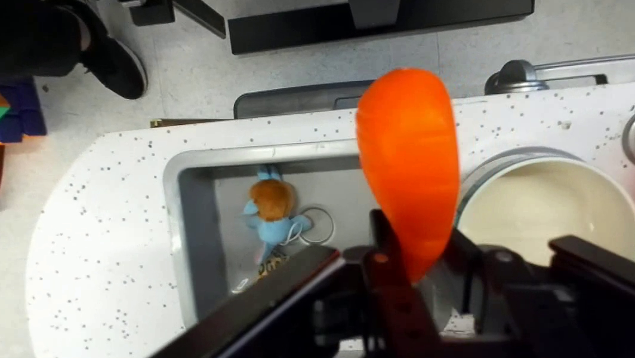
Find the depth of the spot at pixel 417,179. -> The depth is 134 mm.
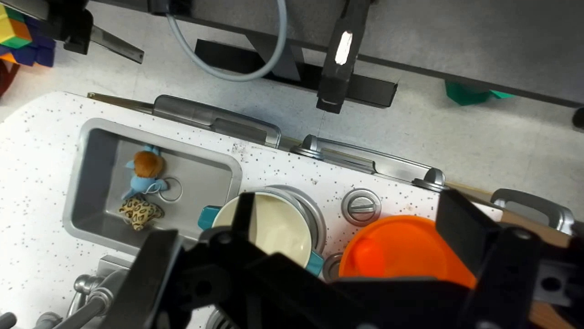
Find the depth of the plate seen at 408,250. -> The depth is 446 mm.
